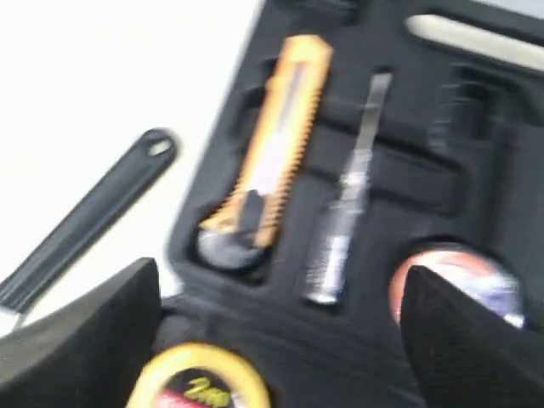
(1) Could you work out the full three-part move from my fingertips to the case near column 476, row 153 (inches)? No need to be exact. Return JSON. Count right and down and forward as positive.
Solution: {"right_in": 5, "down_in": 0, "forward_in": 5}
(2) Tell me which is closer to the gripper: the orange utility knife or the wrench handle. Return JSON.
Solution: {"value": "orange utility knife"}
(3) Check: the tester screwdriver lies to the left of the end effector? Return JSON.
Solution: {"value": false}
